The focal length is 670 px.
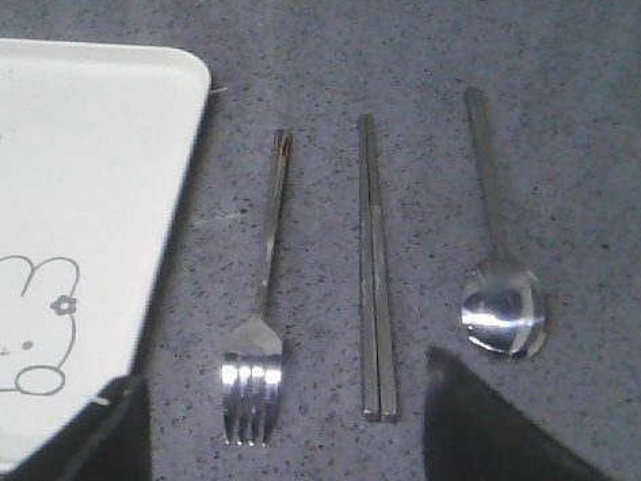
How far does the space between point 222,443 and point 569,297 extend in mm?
167

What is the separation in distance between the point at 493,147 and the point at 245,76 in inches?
6.11

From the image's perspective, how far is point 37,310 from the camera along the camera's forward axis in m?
0.295

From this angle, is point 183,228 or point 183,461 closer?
point 183,461

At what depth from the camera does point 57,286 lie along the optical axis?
0.998 ft

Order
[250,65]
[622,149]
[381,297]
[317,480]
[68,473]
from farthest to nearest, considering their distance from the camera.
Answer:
[250,65]
[622,149]
[381,297]
[317,480]
[68,473]

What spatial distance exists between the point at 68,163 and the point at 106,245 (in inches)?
2.62

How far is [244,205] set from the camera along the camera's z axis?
0.343m

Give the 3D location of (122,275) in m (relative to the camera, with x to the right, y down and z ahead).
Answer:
(-0.093, 0.017, 0.309)

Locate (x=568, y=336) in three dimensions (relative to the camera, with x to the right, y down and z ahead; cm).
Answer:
(10.6, 4.1, 29.7)

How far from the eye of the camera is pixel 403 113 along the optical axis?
15.48 inches

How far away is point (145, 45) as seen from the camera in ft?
1.421

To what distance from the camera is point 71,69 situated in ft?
1.344

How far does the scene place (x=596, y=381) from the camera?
0.283 metres

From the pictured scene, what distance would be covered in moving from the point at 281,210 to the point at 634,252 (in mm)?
170

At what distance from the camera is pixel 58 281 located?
1.004ft

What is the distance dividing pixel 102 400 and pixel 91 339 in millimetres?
198

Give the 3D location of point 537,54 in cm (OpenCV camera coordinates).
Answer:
(13.6, -11.7, 43.2)

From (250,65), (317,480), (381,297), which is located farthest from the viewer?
(250,65)

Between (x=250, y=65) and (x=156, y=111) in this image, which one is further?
(x=250, y=65)

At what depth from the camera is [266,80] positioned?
41.2cm

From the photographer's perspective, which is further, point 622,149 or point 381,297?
point 622,149

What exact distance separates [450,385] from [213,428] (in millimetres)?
179
